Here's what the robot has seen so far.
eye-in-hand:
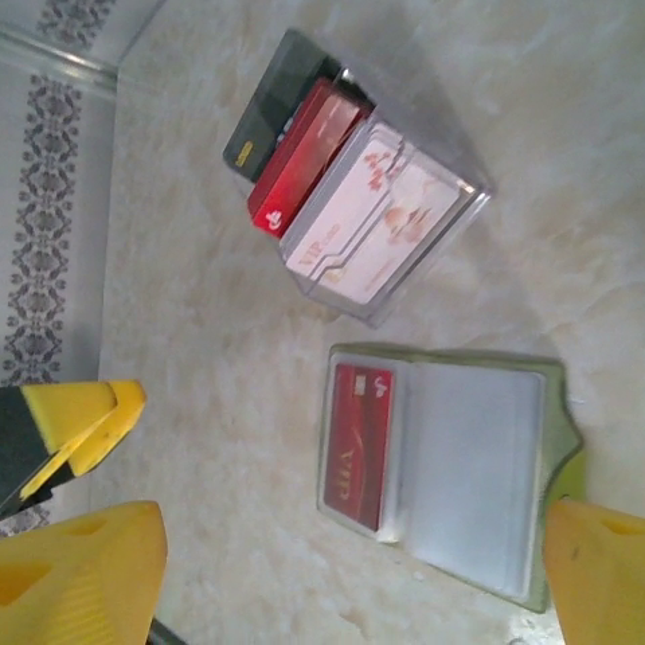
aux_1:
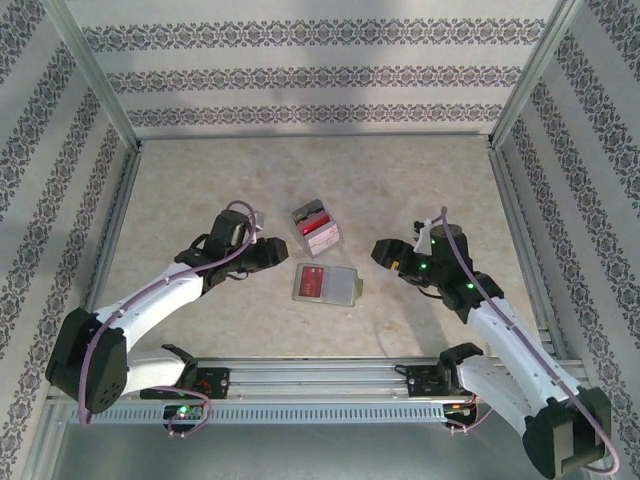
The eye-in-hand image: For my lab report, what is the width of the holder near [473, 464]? 0.106 meters
